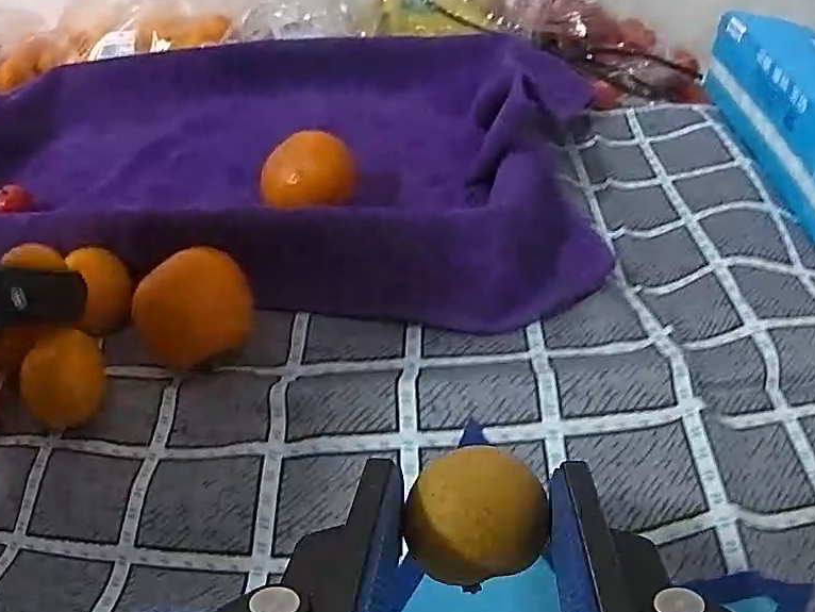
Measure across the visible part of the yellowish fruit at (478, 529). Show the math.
True size: about 2.4 cm
Edge pixels: (455, 451), (493, 577)
Apparent size = sqrt((493 - 455)^2 + (577 - 451)^2) = 132 px
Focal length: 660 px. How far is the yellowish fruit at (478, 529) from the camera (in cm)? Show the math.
Distance from the camera = focal length * true size / apparent size = 660 * 2.4 / 132 = 12.0 cm
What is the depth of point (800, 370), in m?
0.210
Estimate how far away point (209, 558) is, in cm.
16.4
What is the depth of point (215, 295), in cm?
20.6
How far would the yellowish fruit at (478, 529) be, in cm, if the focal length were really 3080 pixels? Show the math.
Distance from the camera = focal length * true size / apparent size = 3080 * 2.4 / 132 = 56.0 cm
